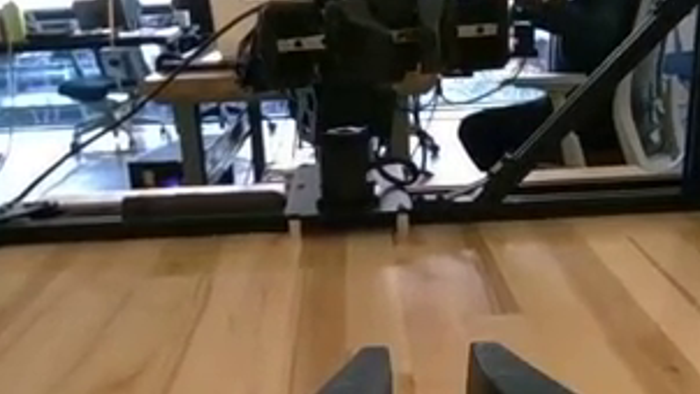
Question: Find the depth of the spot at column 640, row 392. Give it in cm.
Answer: 44.8 cm

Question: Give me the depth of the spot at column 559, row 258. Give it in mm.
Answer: 666 mm

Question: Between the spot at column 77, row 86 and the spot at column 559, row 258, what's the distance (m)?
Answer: 3.864 m

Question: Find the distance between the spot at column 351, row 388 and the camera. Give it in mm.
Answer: 89 mm

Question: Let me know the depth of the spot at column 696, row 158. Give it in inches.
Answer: 30.3 in

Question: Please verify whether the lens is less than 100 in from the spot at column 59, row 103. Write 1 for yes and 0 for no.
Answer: 0

